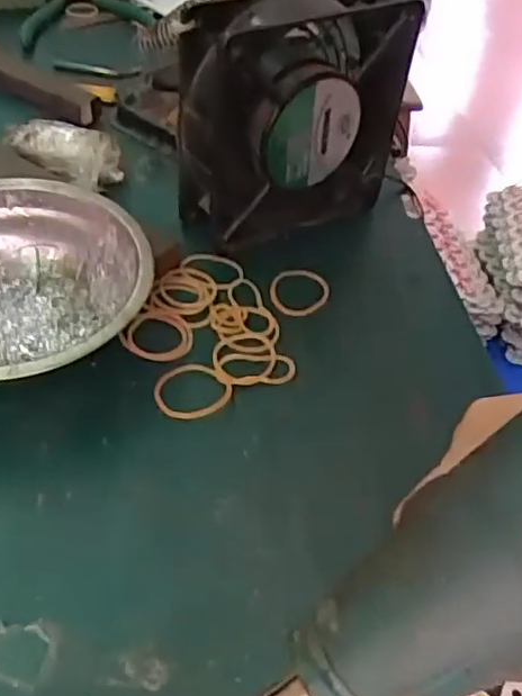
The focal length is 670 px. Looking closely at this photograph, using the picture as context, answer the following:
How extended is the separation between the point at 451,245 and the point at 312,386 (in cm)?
80.5

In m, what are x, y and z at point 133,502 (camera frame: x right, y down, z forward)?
(-0.051, 0.062, 0.264)

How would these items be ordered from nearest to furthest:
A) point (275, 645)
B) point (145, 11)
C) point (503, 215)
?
point (275, 645), point (145, 11), point (503, 215)

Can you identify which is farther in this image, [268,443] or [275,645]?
[268,443]

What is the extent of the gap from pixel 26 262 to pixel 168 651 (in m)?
0.212

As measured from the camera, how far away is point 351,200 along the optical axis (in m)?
0.418

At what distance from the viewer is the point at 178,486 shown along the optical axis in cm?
27.2

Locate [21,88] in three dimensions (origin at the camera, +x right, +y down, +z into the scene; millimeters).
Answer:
(-170, -184, 477)

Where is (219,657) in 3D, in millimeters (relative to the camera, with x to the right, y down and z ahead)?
(-14, 104, 223)

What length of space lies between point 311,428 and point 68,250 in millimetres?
153

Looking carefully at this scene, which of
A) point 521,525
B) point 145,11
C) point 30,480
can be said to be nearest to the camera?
point 521,525

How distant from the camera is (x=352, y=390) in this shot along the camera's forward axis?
0.317 meters

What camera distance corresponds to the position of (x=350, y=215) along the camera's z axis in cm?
42.1

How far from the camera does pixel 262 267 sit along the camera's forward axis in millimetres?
375

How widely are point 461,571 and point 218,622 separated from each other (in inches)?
4.89

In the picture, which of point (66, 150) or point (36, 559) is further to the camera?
point (66, 150)

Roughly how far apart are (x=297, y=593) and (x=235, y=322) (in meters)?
0.142

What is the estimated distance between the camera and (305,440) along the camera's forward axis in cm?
29.3

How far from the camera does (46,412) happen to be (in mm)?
292

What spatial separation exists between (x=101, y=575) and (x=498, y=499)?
0.158 m

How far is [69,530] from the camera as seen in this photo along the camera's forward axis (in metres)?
0.252

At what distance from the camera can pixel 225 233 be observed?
371 millimetres

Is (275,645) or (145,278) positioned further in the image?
(145,278)
